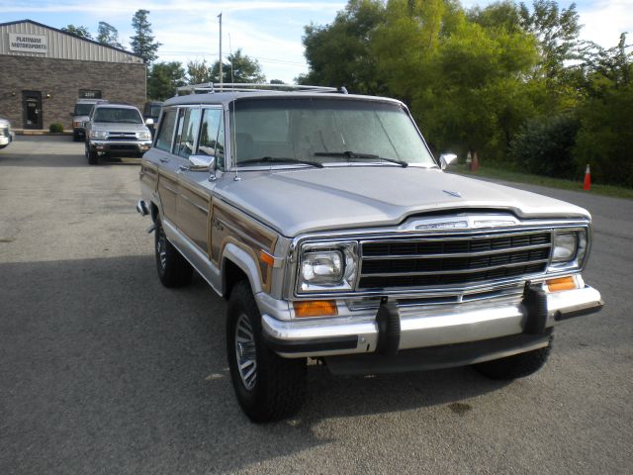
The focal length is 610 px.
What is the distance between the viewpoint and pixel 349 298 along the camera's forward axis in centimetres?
314

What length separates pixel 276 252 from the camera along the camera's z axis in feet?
10.0

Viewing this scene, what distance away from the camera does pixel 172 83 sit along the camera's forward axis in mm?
75500

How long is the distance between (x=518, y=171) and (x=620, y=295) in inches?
747

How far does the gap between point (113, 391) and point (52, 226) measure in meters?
6.17

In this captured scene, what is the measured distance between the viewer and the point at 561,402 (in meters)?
3.86

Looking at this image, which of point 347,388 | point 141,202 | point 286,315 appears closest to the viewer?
point 286,315

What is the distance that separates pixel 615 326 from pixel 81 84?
44.6 metres

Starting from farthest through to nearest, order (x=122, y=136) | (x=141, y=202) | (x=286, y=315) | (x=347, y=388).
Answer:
(x=122, y=136) > (x=141, y=202) > (x=347, y=388) > (x=286, y=315)

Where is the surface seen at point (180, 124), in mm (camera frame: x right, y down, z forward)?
(-1284, -1069, 5727)

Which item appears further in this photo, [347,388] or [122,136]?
[122,136]

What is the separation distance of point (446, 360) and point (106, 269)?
4793 mm

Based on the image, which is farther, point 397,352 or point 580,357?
point 580,357

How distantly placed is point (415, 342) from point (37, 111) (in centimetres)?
4629

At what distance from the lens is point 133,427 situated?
3.45 metres

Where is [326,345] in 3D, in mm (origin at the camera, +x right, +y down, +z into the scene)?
(51, 530, 2971)

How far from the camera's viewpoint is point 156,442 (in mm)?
3301

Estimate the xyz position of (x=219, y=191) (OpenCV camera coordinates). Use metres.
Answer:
(-0.65, -0.31, 4.06)

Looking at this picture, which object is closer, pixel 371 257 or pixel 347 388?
pixel 371 257

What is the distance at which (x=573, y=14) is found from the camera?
52812mm

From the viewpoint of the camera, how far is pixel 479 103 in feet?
87.5

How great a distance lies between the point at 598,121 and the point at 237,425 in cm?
1932

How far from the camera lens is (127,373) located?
4.17 metres
